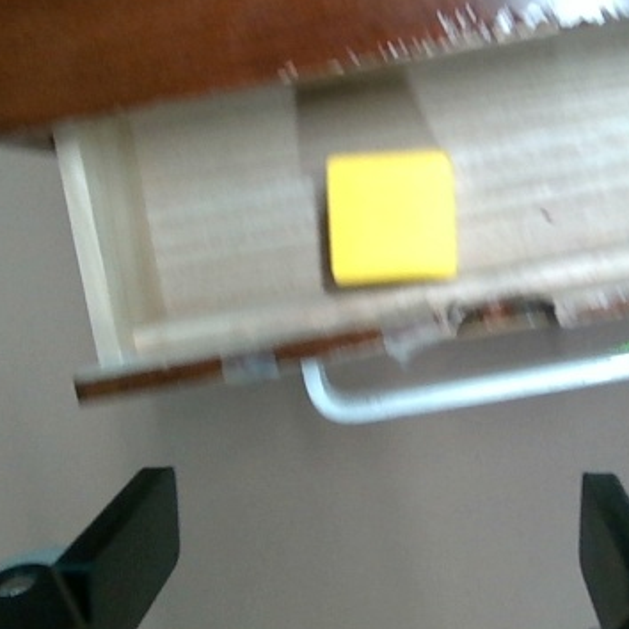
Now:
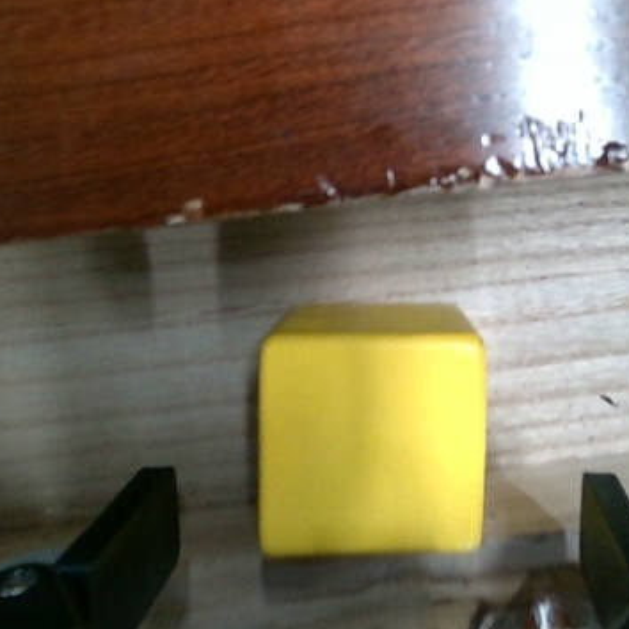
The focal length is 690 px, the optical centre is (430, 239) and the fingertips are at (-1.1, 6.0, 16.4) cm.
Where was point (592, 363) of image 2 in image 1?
[535, 193]
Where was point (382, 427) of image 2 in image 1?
[394, 204]
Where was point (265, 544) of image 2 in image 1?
[336, 276]
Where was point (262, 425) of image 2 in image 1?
[329, 212]
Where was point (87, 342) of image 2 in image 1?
[225, 196]
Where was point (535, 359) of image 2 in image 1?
[497, 191]
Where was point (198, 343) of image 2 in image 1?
[288, 191]
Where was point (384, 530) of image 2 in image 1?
[399, 261]
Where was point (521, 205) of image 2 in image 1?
[479, 88]
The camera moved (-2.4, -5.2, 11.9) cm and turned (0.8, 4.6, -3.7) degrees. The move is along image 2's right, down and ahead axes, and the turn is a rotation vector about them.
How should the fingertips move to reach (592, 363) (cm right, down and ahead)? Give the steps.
In image 1: (535, 193)
Lens distortion: small
With the camera's turn undone = (535, 193) rotated by (-0.8, -4.6, 3.7) degrees = (481, 208)
Shift in y = 208 − 363 = -155 px
Pixels from centre = 208 − 239 = -31 px
Depth = (focal length × move down − pixels from centre × move ahead) ÷ shift = (690 × (-5.2) − (-31) × 11.9) ÷ (-155) = (-3588 − (-368.9)) ÷ (-155) = -3219.1 ÷ (-155) = 20.8 cm
Right of the camera = (x − centre x) × depth ÷ focal length = (592 − 430) × 20.8 ÷ 690 = 4.9 cm
Down from the camera = (y − centre y) × depth ÷ focal length = (363 − 239) × 20.8 ÷ 690 = 3.7 cm
From the fingertips = (right, down, depth) − fingertips = (4.9, 3.7, 20.8) − (-1.1, 6.0, 16.4) = (6.0, -2.3, 4.4) cm
Between the fingers? no
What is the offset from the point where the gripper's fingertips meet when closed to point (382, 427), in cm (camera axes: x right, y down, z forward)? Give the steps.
In image 1: (394, 204)
Lens distortion: small
With the camera's turn undone = (394, 204) rotated by (-0.8, -4.6, 3.7) degrees = (340, 209)
Shift in y = 209 − 427 = -218 px
Pixels from centre = 209 − 239 = -30 px
Depth = (focal length × move down − pixels from centre × move ahead) ÷ shift = (690 × (-5.2) − (-30) × 11.9) ÷ (-218) = (-3588 − (-357)) ÷ (-218) = -3231 ÷ (-218) = 14.8 cm
Right of the camera = (x − centre x) × depth ÷ focal length = (382 − 430) × 14.8 ÷ 690 = -1.0 cm
Down from the camera = (y − centre y) × depth ÷ focal length = (427 − 239) × 14.8 ÷ 690 = 4.0 cm
From the fingertips = (right, down, depth) − fingertips = (-1.0, 4.0, 14.8) − (-1.1, 6.0, 16.4) = (0.1, -2.0, -1.6) cm
Between the fingers? no
